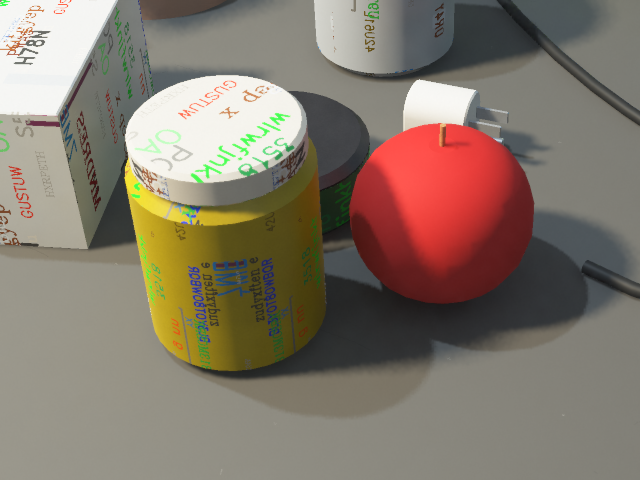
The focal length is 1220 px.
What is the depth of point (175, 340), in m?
0.510
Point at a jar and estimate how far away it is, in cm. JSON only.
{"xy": [227, 221], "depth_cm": 45.9}
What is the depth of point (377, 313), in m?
0.540
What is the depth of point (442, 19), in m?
0.670
